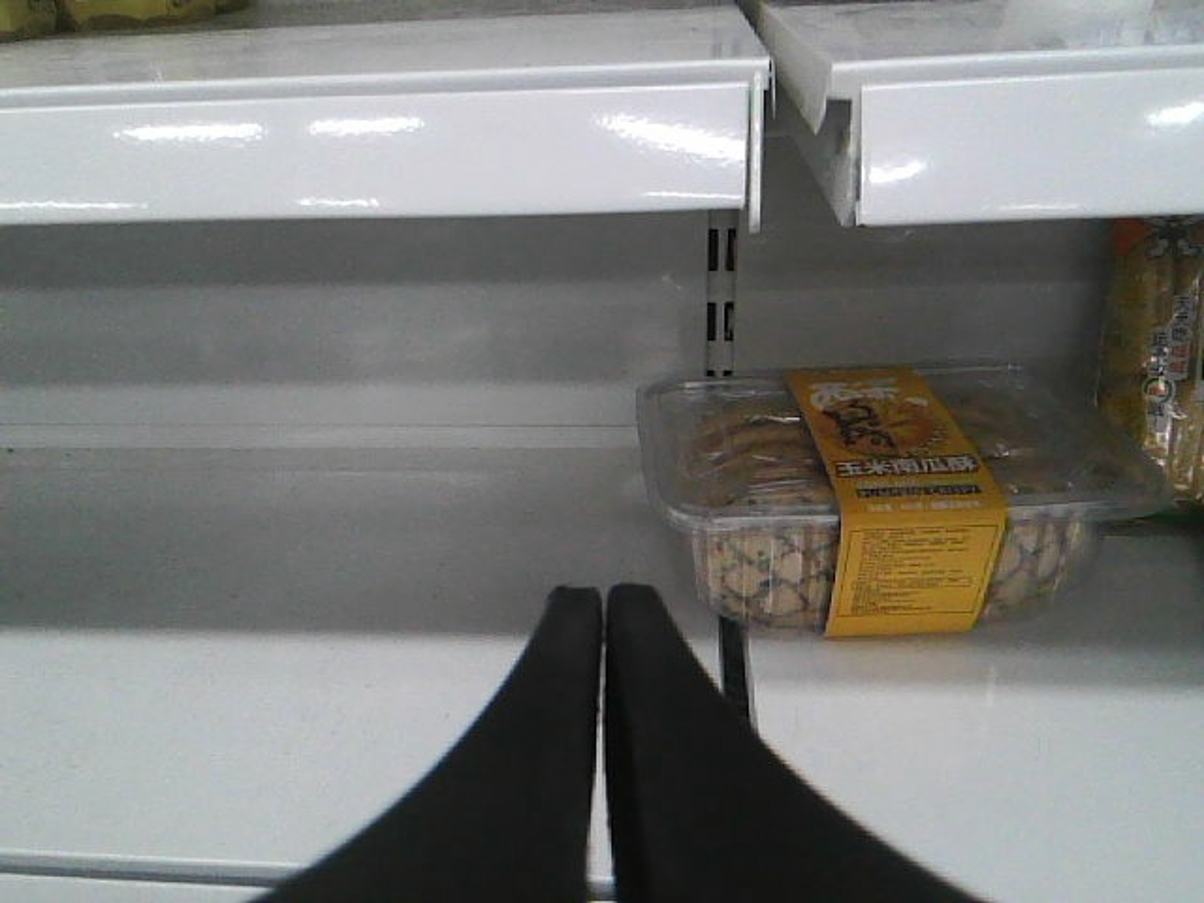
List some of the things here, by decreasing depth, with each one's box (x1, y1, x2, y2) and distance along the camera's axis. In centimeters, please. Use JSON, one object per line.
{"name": "brown snack bag", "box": [1099, 216, 1204, 504], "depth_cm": 50.7}
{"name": "clear plastic cookie container", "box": [640, 367, 1168, 630], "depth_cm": 45.3}

